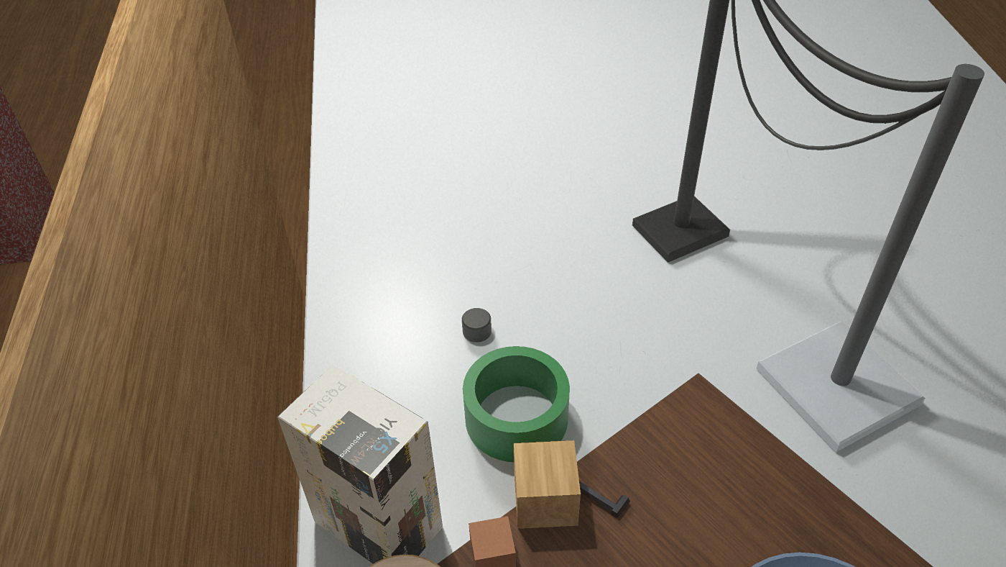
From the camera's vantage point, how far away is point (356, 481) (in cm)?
64.0

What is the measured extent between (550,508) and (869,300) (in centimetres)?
32.7

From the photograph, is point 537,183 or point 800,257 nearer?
point 800,257

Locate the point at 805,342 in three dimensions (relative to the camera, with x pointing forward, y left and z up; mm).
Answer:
(881, -302, -59)

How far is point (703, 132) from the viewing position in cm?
90.5

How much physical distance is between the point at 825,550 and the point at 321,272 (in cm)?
58.2

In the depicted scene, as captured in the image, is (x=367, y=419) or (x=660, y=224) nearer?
(x=367, y=419)

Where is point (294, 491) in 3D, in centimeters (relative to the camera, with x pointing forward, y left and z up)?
(170.2, 40.4, -40.1)

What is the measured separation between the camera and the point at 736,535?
75.4 centimetres

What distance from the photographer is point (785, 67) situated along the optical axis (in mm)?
1245

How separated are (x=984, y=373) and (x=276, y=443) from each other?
3.771 ft

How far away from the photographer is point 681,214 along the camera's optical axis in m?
0.985

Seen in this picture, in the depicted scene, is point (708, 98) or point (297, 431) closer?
point (297, 431)

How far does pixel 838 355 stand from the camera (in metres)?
0.868

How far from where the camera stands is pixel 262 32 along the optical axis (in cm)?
289.9

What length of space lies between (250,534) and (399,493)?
0.751 metres

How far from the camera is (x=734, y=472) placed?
31.37 inches

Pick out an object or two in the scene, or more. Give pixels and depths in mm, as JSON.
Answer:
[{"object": "block", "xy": [546, 484], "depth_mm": 732}]
